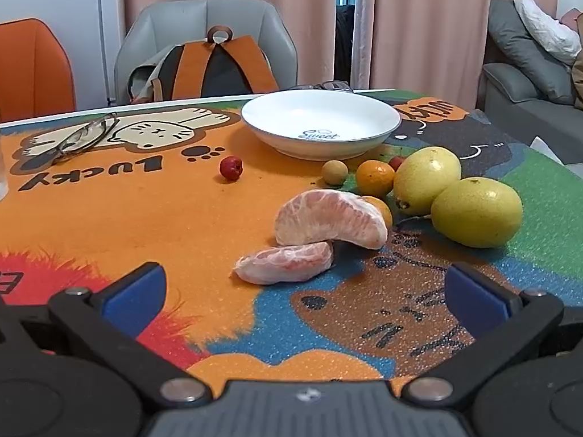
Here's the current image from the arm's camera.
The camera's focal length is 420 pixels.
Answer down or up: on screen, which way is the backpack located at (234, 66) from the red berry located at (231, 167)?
up

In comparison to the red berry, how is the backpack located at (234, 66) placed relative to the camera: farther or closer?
farther

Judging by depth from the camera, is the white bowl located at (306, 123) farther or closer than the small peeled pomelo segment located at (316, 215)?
farther

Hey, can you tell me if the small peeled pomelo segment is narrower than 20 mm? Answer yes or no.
no

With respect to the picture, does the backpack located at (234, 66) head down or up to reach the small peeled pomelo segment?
down

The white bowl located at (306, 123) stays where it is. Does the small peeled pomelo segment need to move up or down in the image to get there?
up

